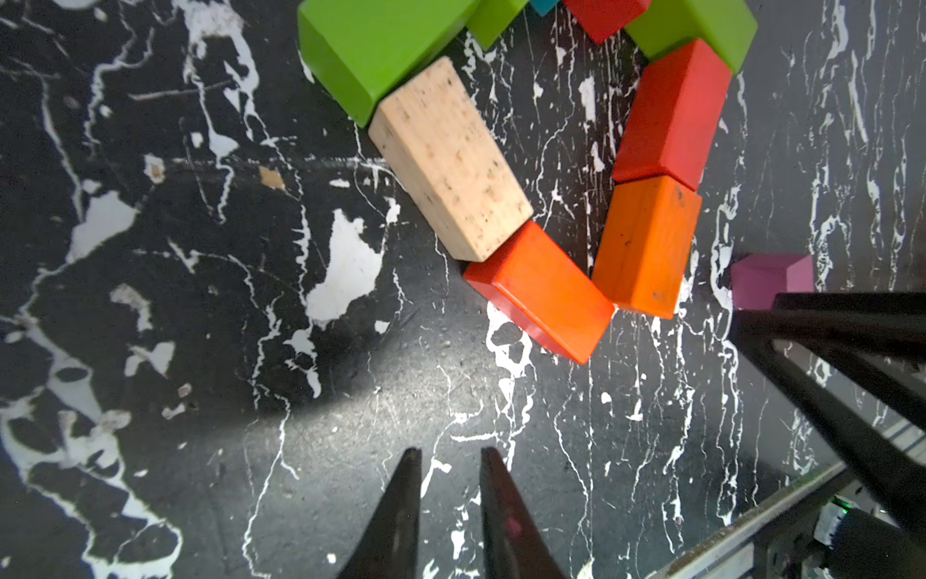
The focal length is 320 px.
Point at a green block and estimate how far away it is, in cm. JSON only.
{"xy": [368, 43], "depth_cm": 9.6}
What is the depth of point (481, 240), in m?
0.116
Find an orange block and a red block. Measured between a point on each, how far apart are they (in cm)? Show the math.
Orange block: pixel (641, 260), depth ≈ 14.5 cm
Red block: pixel (676, 109), depth ≈ 14.6 cm
Offset in the image plane ≈ 6.6 cm
Depth offset = 14.6 − 14.5 = 0.1 cm
Straight-line distance = √(offset in the image plane² + depth offset²) = √(6.6² + 0.1²) = 6.6 cm
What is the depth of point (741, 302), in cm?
21.3
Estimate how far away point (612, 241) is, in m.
0.162
